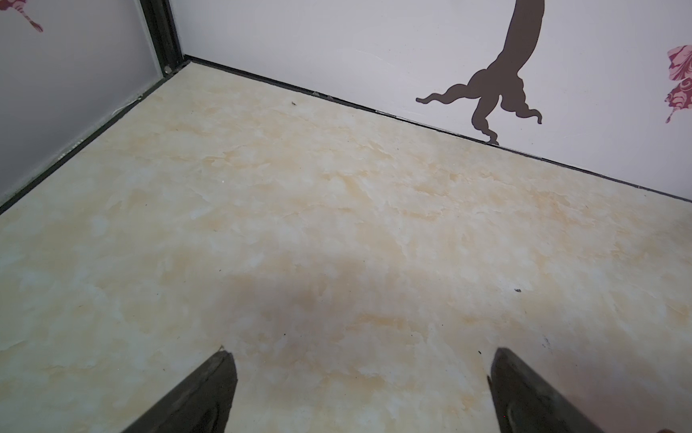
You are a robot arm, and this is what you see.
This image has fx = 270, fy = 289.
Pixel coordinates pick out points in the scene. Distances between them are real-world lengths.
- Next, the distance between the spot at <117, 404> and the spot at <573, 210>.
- 60.3 centimeters
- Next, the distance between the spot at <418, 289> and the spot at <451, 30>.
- 39.8 centimeters
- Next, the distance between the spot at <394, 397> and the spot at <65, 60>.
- 51.9 centimeters
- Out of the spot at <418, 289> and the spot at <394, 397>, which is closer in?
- the spot at <394, 397>
